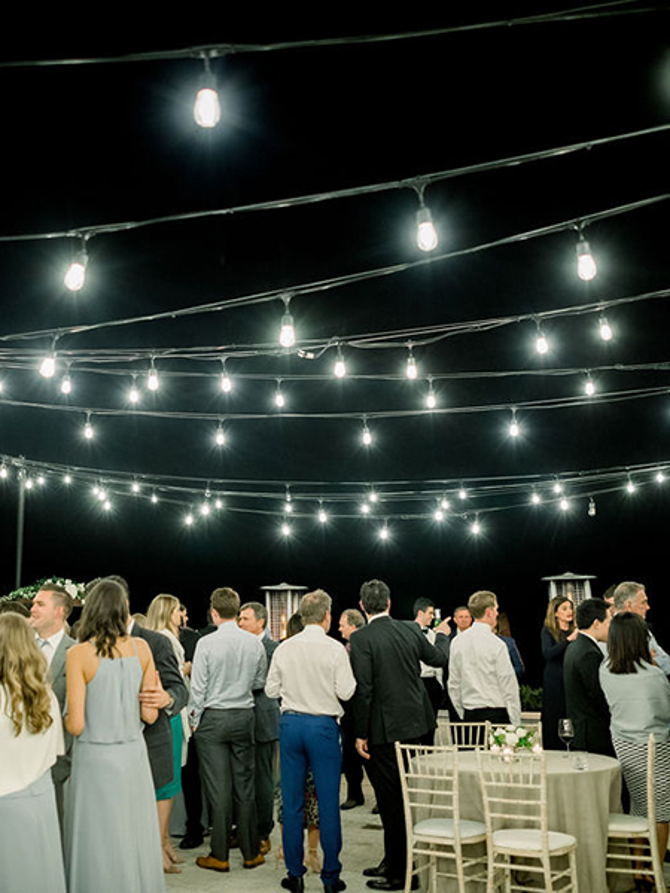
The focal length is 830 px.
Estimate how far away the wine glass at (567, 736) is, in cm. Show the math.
Endpoints: (567, 717), (567, 751)
Physical size ≈ 19.6 cm
Apparent size = 751 - 717 = 34 px
Distance from the camera = focal length × physical size / apparent size = 830 × 19.6 / 34 = 478.5 cm
